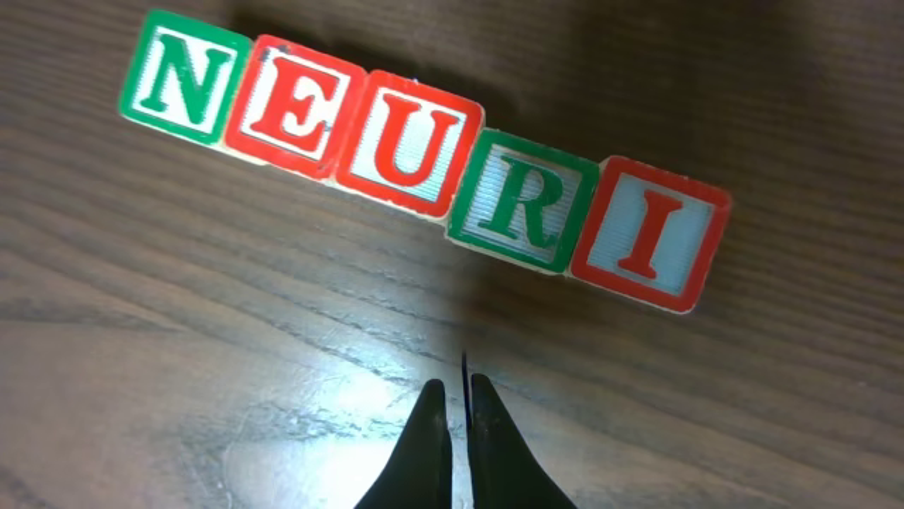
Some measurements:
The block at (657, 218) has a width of 1.1 inches.
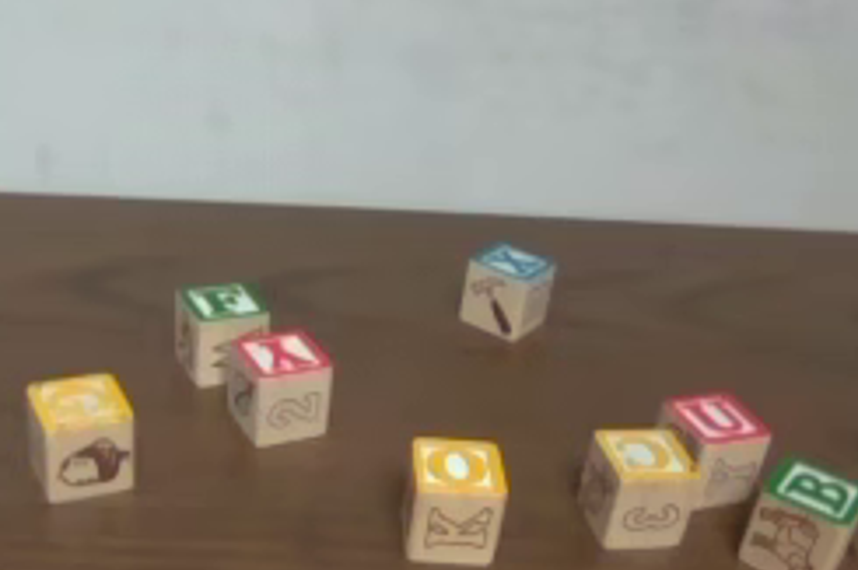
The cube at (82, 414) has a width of 1.3 inches.
